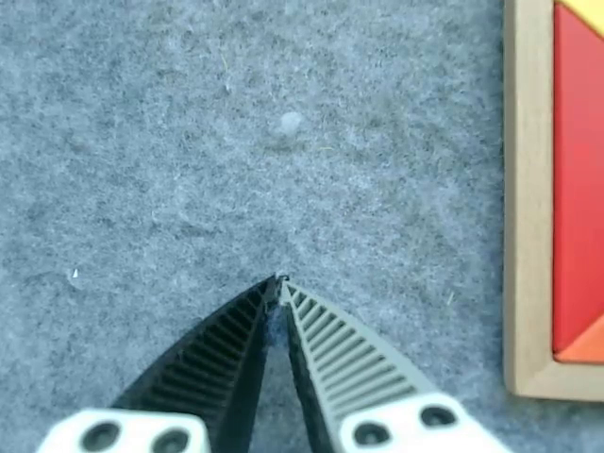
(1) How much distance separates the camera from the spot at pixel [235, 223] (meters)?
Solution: 0.137 m
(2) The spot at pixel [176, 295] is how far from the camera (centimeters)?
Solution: 13.8 cm
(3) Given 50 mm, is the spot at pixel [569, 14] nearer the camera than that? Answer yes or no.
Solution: no
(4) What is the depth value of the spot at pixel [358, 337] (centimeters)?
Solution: 9.9 cm
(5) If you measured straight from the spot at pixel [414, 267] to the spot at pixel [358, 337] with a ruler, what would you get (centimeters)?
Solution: 3.9 cm
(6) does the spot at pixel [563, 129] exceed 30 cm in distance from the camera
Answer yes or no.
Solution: no
